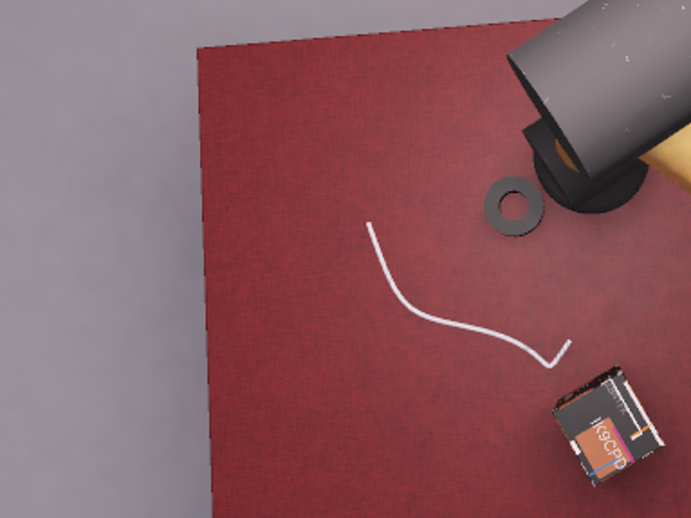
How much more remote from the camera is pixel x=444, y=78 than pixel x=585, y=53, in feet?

2.1 feet.

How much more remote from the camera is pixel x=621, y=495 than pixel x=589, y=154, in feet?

1.9 feet.

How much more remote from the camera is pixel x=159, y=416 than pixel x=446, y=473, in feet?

3.1 feet.

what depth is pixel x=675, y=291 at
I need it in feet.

4.0 feet.

